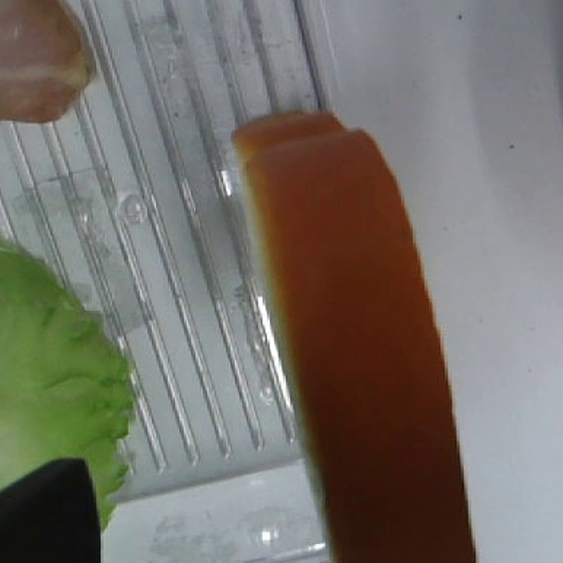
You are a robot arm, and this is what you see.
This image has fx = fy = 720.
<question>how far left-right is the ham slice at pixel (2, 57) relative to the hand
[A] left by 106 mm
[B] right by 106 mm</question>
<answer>[A] left by 106 mm</answer>
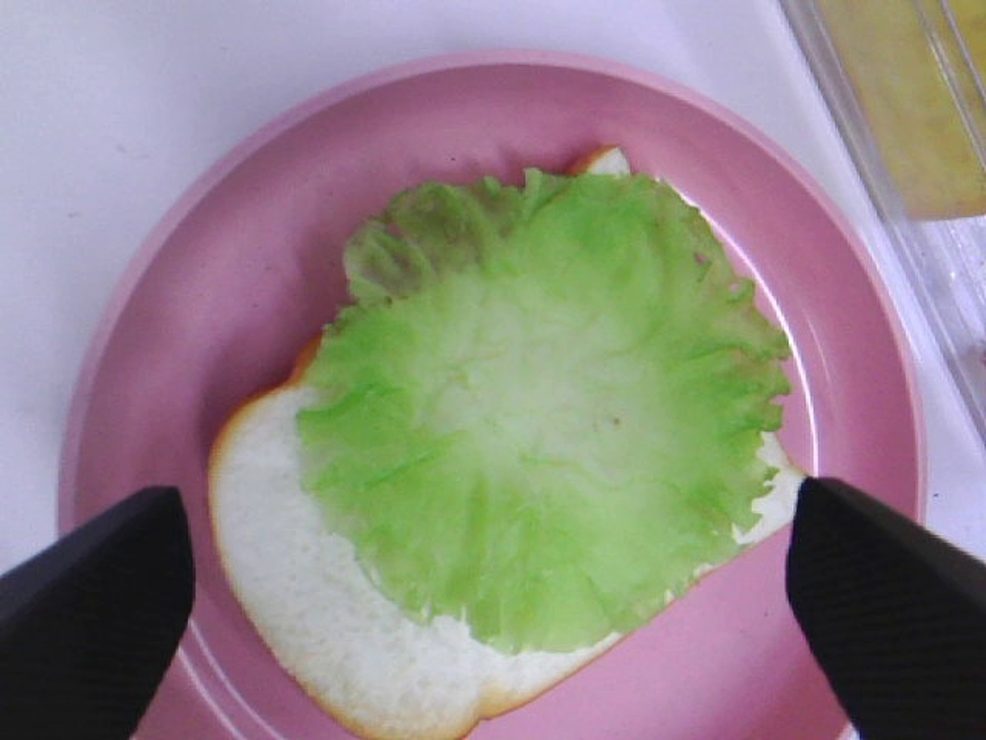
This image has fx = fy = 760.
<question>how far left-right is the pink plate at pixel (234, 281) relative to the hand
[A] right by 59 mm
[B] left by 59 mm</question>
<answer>[B] left by 59 mm</answer>
